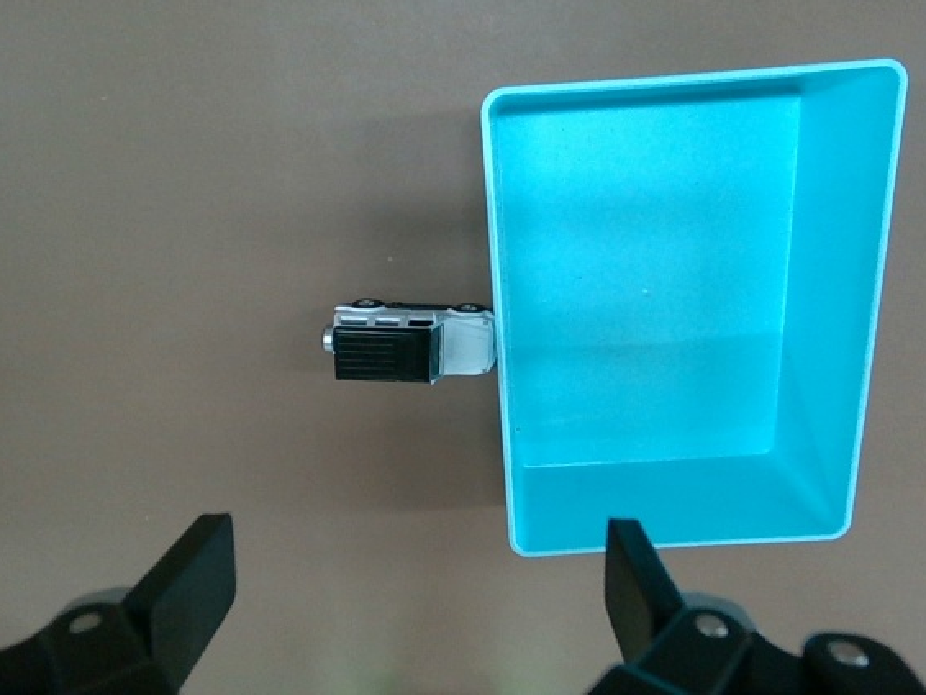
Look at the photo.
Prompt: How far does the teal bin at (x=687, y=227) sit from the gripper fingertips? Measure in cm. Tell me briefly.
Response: I estimate 38.1 centimetres.

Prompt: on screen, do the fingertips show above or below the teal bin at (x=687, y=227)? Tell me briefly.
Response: In the image, the fingertips are below the teal bin at (x=687, y=227).

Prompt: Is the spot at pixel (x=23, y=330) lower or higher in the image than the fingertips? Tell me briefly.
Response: In the image, the spot at pixel (x=23, y=330) appears higher than the fingertips.

